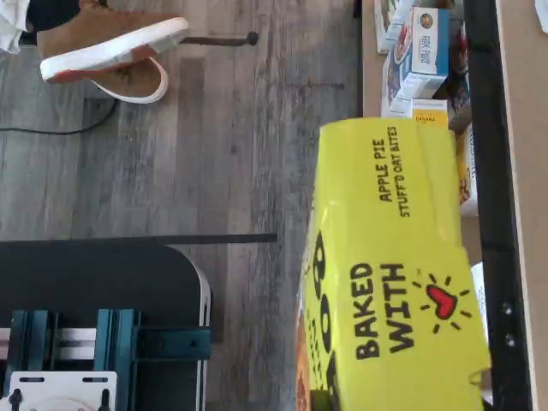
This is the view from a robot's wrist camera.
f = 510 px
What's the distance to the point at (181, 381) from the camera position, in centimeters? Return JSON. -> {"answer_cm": 67.3}
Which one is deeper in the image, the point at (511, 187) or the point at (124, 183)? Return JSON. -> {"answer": "point at (124, 183)"}
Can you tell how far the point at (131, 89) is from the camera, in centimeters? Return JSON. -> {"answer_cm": 109.0}
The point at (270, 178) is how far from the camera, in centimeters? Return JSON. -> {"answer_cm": 109.5}
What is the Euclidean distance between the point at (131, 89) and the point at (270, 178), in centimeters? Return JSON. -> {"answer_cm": 34.5}
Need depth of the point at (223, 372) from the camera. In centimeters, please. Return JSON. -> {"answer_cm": 99.5}
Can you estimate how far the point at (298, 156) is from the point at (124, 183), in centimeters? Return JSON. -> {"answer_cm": 37.4}
